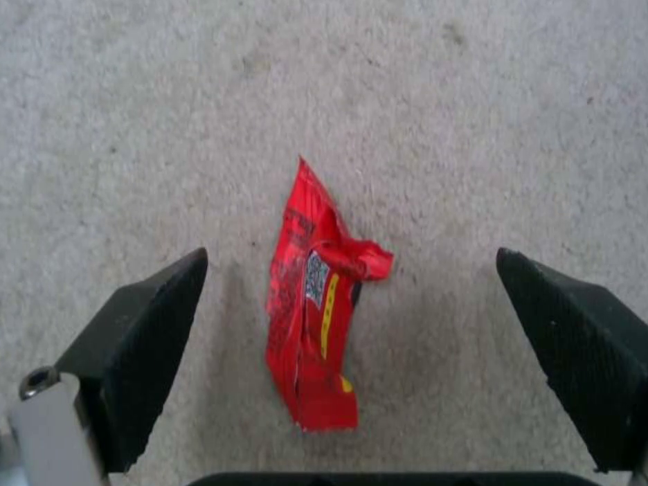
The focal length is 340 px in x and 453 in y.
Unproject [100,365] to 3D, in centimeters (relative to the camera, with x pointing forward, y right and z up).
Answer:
(6.9, -4.6, -1.9)

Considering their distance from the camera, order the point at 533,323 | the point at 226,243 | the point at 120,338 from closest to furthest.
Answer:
the point at 120,338 → the point at 533,323 → the point at 226,243

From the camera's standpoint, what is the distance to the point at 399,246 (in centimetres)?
14.4

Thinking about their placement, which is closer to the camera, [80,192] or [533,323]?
[533,323]

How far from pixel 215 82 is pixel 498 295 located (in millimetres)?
146

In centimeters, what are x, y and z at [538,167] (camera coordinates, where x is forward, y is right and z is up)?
(15.5, 9.9, 2.6)

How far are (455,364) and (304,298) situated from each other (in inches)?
2.61

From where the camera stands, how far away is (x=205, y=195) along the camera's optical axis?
0.147 metres

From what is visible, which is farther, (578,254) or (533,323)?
(578,254)

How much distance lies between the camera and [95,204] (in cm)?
14.3

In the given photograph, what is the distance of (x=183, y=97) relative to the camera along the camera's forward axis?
0.156 m

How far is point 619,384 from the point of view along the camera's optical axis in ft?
0.241

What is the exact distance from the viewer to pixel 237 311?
0.449 feet

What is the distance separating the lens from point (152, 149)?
150 millimetres

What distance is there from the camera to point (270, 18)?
0.169m

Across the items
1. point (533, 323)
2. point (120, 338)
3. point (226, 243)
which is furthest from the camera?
point (226, 243)

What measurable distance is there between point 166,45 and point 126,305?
0.117 meters

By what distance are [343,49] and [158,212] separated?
0.341 ft

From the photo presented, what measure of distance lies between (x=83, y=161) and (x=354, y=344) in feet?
0.433

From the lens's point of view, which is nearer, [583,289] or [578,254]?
[583,289]

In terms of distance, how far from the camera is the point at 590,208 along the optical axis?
0.501 feet

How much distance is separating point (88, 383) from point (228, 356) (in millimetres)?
68

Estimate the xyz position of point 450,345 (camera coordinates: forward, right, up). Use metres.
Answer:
(0.137, 0.051, -0.032)
